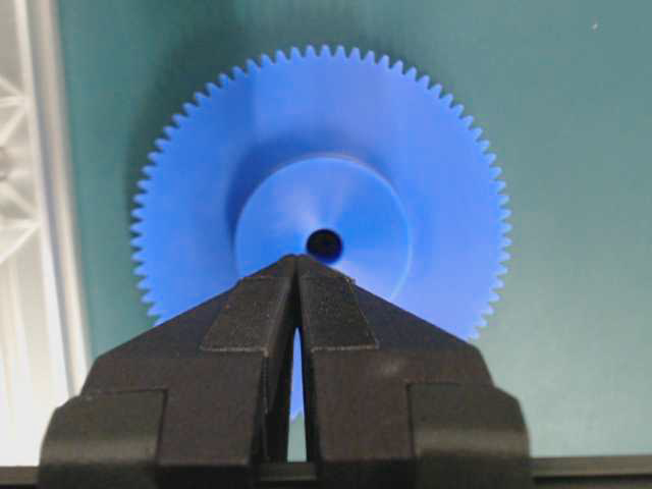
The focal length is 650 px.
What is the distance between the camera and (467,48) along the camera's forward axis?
208 millimetres

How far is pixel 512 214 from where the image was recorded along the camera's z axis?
217mm

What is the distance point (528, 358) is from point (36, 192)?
174 millimetres

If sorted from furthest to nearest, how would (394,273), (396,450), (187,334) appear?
(394,273), (187,334), (396,450)

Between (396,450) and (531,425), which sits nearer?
(396,450)

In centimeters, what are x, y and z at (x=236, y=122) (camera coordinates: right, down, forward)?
(-2.4, -3.6, 19.9)

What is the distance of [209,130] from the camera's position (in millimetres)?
199

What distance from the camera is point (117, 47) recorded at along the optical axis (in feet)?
0.673

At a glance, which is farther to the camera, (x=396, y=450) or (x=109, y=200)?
(x=109, y=200)

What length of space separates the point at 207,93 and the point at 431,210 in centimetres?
8.1

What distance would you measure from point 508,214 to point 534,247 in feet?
0.063

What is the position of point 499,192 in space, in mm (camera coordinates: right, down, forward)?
(61, -16, 215)

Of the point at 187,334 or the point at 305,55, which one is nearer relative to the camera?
the point at 187,334

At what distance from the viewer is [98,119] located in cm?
20.8

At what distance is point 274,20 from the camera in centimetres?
20.5

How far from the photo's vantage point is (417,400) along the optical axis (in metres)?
0.088

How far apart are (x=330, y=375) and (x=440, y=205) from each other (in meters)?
0.122

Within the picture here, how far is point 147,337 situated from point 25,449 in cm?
15.2

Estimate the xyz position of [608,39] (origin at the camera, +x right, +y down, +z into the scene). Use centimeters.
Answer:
(9.6, -6.6, 21.0)

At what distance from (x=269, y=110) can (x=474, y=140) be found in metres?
0.065

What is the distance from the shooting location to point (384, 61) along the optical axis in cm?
19.9

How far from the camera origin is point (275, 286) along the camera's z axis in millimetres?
134

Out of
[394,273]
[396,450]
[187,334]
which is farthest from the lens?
[394,273]
